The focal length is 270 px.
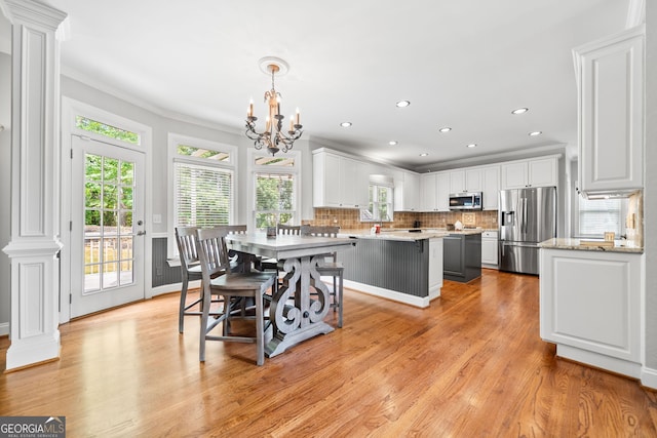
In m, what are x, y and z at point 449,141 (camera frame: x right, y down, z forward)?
(2.26, -1.46, 4.99)

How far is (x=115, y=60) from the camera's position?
253 centimetres

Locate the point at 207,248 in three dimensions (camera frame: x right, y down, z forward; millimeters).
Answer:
(-1108, 273, 2445)

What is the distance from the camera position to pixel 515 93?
10.2 feet

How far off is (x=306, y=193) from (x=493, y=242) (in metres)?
4.06

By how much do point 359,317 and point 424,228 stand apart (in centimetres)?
498

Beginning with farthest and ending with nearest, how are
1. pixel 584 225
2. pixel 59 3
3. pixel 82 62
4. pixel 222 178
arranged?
1. pixel 584 225
2. pixel 222 178
3. pixel 82 62
4. pixel 59 3

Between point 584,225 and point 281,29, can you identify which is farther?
point 584,225

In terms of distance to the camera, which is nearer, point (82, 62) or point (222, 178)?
point (82, 62)

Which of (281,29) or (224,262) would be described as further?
(224,262)

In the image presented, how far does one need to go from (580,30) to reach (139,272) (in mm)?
5065

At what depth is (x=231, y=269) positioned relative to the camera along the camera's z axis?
285cm

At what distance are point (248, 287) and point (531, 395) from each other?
76.4 inches

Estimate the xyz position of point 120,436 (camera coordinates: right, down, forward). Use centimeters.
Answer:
(-102, 106, 130)

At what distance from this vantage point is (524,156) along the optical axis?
5664 mm

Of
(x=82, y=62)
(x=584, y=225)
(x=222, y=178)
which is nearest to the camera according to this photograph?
(x=82, y=62)

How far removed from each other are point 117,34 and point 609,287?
13.6 feet

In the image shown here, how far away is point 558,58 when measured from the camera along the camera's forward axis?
7.91 feet

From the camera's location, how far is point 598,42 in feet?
5.92

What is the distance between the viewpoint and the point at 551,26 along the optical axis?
201cm

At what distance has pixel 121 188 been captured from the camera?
10.6 ft

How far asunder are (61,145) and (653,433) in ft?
16.0

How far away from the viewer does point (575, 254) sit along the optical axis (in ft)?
6.45
